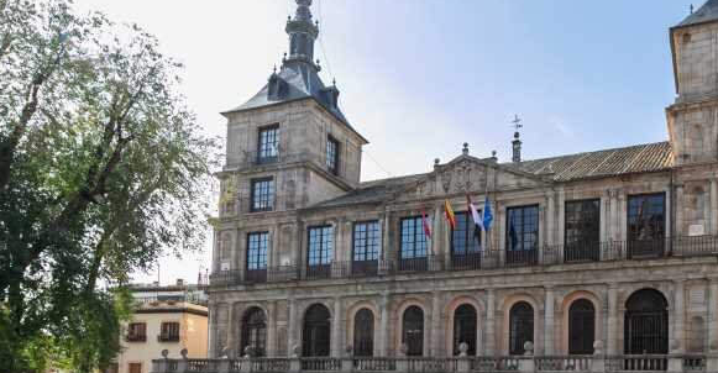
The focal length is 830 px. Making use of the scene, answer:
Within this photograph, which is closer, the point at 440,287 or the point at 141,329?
the point at 440,287

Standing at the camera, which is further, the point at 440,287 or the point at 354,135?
the point at 354,135

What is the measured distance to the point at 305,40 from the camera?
1685 inches

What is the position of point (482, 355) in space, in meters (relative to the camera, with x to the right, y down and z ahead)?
(4.57, 6.23, 29.81)

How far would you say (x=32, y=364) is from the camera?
19945 millimetres

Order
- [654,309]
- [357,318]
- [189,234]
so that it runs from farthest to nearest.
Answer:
[357,318] → [654,309] → [189,234]

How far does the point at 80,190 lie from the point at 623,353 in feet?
59.4

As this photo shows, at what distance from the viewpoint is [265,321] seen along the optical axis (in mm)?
35797

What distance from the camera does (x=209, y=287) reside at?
37.3 meters

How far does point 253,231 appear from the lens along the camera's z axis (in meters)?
37.6

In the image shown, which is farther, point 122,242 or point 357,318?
point 357,318

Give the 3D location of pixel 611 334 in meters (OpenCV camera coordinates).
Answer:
(8.81, 5.14, 27.84)

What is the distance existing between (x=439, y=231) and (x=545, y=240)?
14.4 ft

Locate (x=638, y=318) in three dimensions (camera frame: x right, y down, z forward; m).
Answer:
(9.80, 4.60, 27.93)

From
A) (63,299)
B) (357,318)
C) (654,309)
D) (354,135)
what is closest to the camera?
(63,299)

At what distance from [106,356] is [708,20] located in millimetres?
22822

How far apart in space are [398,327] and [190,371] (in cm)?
833

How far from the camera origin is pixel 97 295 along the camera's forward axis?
19.1 meters

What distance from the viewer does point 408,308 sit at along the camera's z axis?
3290 centimetres

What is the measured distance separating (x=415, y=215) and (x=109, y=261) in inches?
634

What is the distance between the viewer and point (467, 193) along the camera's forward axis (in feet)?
107

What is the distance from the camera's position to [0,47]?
1850 cm

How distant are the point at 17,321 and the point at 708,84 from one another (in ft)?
76.5
